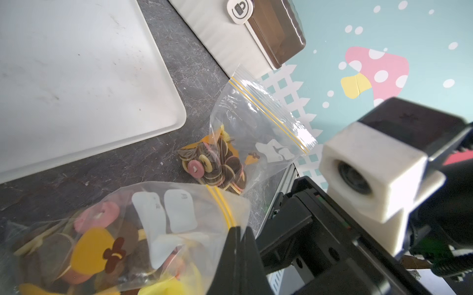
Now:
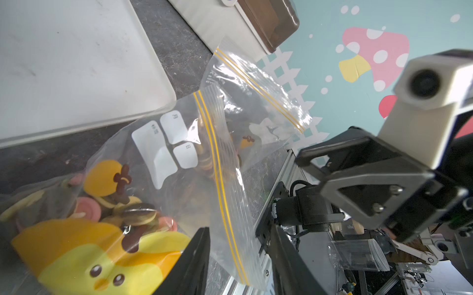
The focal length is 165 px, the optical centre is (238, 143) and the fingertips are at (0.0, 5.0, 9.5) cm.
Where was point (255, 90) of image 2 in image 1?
[265, 115]
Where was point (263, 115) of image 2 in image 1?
[271, 136]
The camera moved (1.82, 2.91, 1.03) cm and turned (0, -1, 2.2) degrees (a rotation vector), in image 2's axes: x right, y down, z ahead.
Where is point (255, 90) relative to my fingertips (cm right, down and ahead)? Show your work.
Match in image 1: (265, 115)
Lens distortion: small, but non-square pixels can throw off triangulation
Depth by eye ≈ 23.6 cm
Right of the camera ≈ 2.4 cm
Down from the camera ≈ -7.0 cm
Offset = (right, down, depth) − fingertips = (2.4, -7.0, 23.6) − (0.0, 5.0, 9.5) = (2.4, -12.0, 14.1) cm
Between the fingers? no
